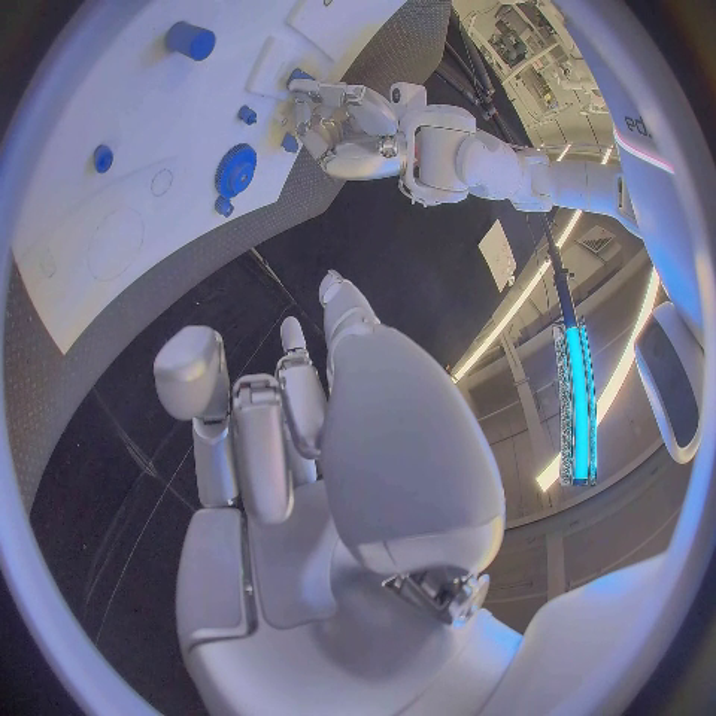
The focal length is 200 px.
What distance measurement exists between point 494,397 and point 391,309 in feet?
7.719

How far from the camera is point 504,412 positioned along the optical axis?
237.6 cm

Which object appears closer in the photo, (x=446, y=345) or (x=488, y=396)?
(x=446, y=345)

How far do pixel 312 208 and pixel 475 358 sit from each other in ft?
8.107

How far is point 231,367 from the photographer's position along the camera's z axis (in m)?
0.769

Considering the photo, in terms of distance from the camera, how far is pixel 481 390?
8.081ft

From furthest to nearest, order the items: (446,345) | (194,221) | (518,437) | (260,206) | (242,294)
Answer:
1. (518,437)
2. (446,345)
3. (242,294)
4. (260,206)
5. (194,221)

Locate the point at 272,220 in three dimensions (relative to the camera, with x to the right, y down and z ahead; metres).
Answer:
(-0.181, -0.250, 0.397)

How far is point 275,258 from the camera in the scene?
955 millimetres

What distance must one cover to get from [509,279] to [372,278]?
2.973ft

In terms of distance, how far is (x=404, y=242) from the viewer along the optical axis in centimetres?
95.9

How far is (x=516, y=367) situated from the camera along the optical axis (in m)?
2.094

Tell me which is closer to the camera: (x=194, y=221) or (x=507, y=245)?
(x=194, y=221)

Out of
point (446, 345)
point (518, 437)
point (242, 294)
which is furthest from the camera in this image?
point (518, 437)

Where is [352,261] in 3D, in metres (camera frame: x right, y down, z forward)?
(0.006, -0.393, 0.989)

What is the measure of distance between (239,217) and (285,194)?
13.4 cm

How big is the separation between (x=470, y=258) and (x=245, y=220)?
113.8 cm

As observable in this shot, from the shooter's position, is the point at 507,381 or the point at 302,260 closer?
the point at 302,260

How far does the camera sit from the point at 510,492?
82.15 inches

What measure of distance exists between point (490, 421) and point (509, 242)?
2.338 meters

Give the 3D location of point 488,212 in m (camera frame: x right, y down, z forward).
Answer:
(0.794, -0.673, 0.894)

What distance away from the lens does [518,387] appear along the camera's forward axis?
198.0 centimetres

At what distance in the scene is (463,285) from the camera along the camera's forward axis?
1.037 meters
